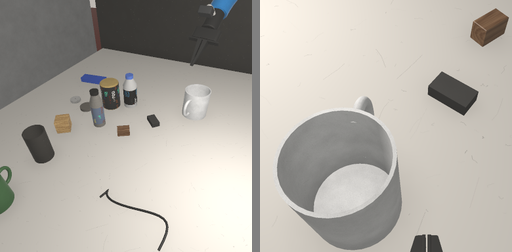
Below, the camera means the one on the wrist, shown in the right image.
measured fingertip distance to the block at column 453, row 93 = 24.0 cm
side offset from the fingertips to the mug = 8.8 cm to the left
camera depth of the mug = 32.9 cm
